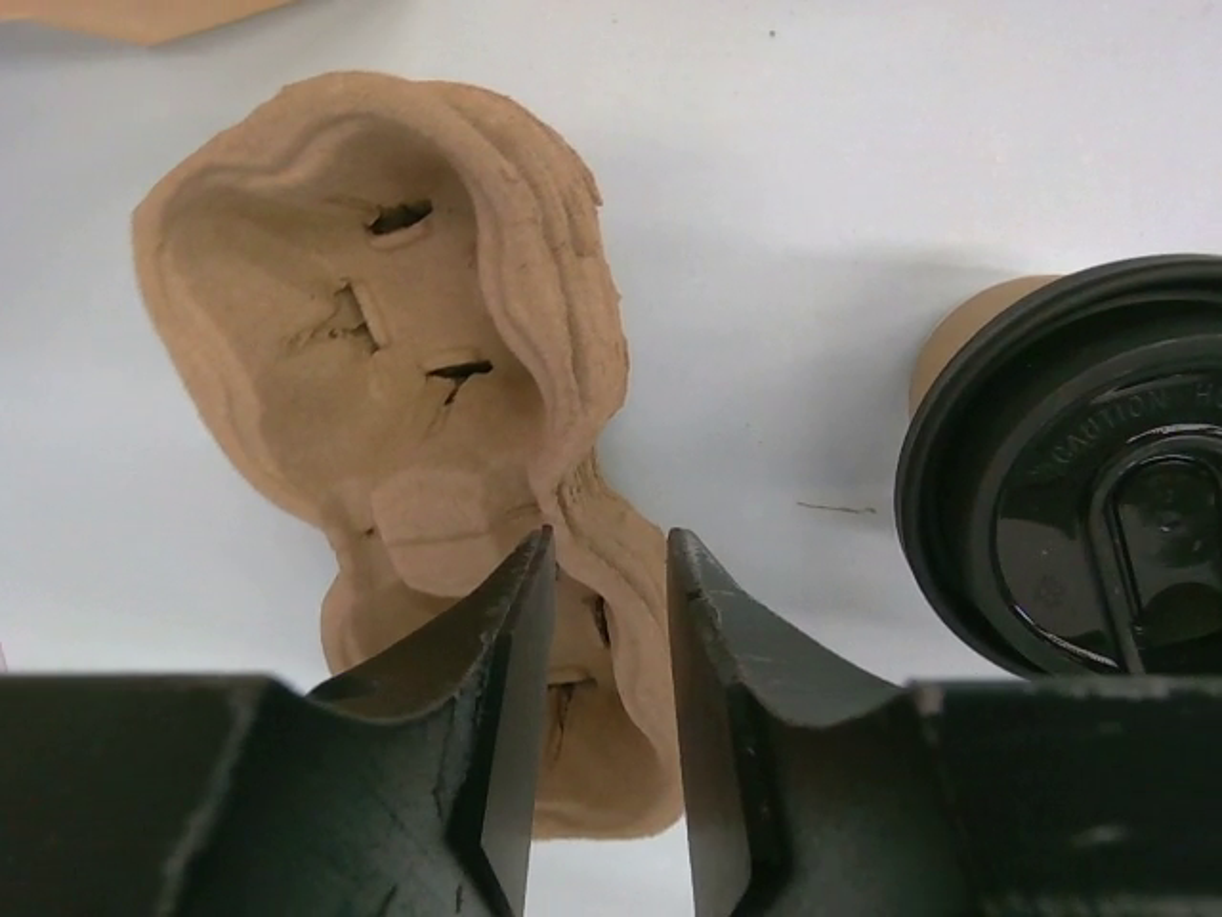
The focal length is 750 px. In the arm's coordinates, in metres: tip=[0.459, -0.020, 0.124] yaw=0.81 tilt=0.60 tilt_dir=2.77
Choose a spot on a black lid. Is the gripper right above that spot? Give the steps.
Black lid: pixel (1058, 486)
Where the gripper would land: (693, 415)
Gap right in the picture ≈ 0.081 m
Gap up in the picture ≈ 0.018 m (measured parallel to the ground, though from here the point appears below the landing spot)
Picture right, in the arm's axes = (cos(yaw), sin(yaw)) = (cos(0.81), sin(0.81)) = (0.689, 0.724)
Picture up, in the arm's axes = (-sin(yaw), cos(yaw)) = (-0.724, 0.689)
Move = gap right × picture right + gap up × picture up = 0.081 × (0.689, 0.724) + 0.018 × (-0.724, 0.689) = (0.043, 0.071) m
Goal = tip + move = (0.459, -0.020) + (0.043, 0.071) = (0.502, 0.051) m
Distance to move = √(0.043² + 0.071²) = 0.083 m
Lined up (within 0.02 m)? 0.083 ≥ 0.02, so no
